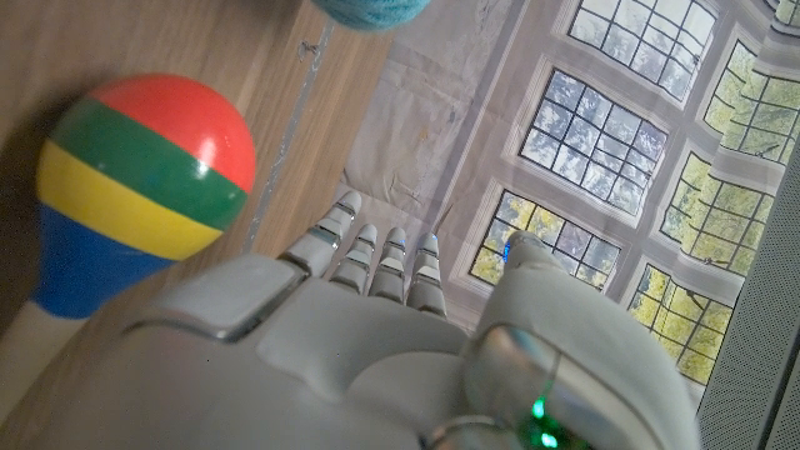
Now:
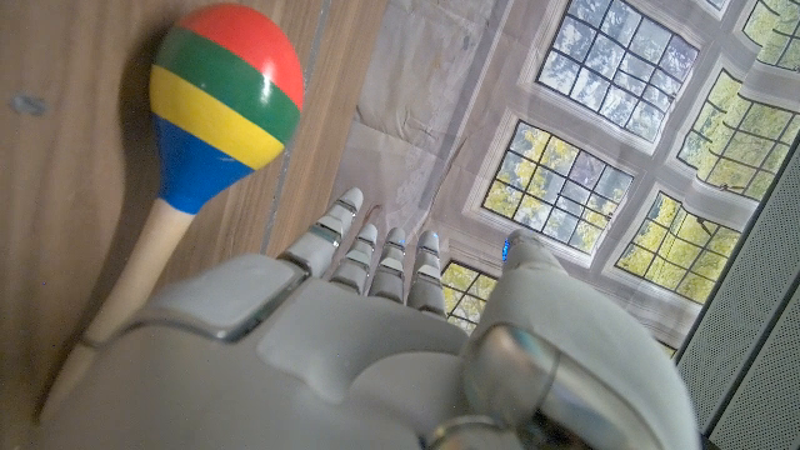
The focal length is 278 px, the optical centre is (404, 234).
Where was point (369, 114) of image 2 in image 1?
[356, 177]
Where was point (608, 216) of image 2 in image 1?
[598, 288]
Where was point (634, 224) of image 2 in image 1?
[625, 296]
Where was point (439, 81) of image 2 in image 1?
[426, 150]
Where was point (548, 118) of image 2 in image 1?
[532, 189]
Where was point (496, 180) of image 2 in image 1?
[484, 247]
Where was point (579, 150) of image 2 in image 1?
[564, 221]
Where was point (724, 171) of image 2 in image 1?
[706, 246]
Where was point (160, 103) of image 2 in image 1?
[45, 186]
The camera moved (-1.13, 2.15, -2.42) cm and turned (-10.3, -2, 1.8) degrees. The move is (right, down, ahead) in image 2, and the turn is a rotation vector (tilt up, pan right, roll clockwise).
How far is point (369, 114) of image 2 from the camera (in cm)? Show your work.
Match in image 1: (356, 177)
Lens distortion: small, but non-square pixels can throw off triangulation
Depth ≈ 52.5 cm
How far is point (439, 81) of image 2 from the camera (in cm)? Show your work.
Match in image 1: (426, 150)
Lens distortion: small, but non-square pixels can throw off triangulation
Depth ≈ 51.2 cm
